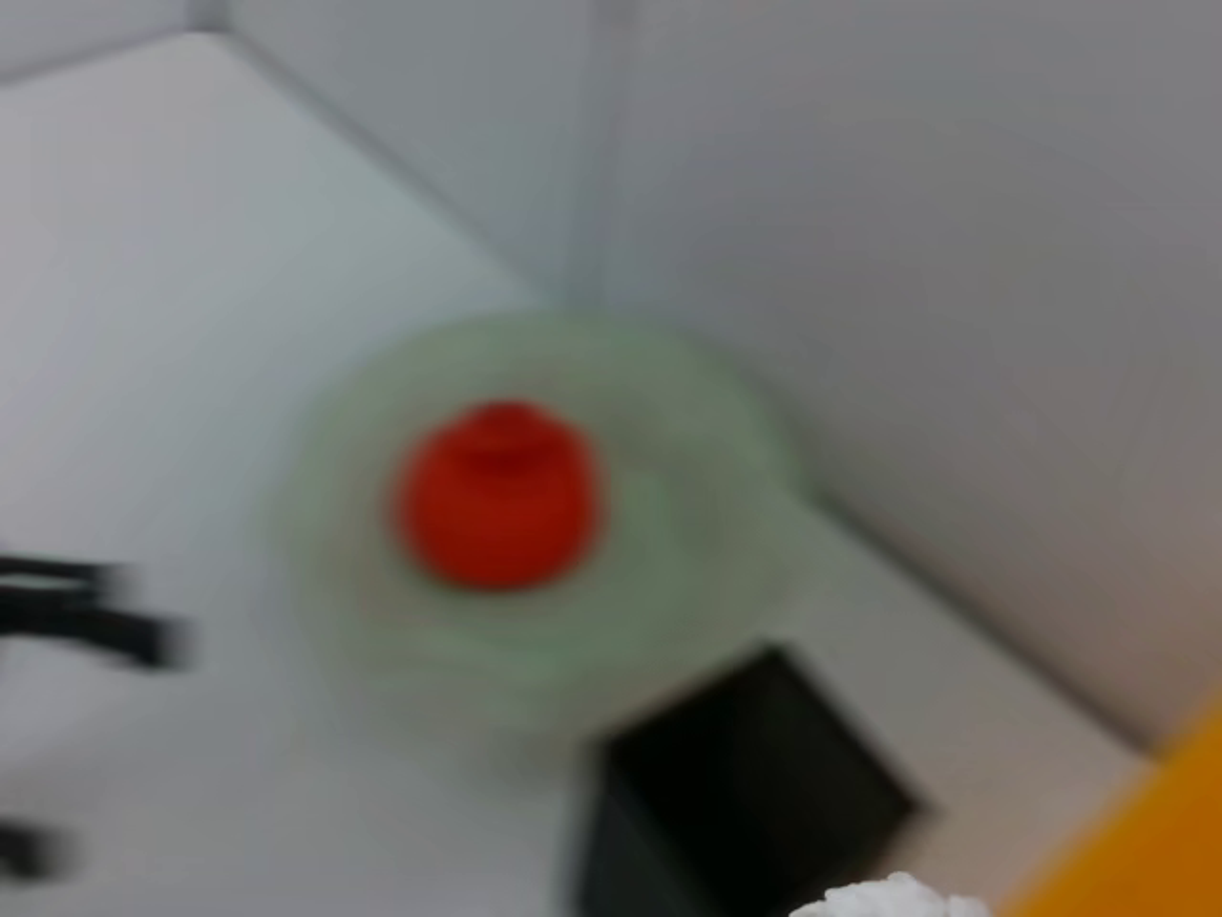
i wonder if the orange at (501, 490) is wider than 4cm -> Yes
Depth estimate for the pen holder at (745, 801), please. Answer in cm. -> 40.5cm
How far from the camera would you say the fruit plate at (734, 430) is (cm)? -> 52.7cm
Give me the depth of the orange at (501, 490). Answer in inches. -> 18.6in
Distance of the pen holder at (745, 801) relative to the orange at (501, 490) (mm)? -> 156mm
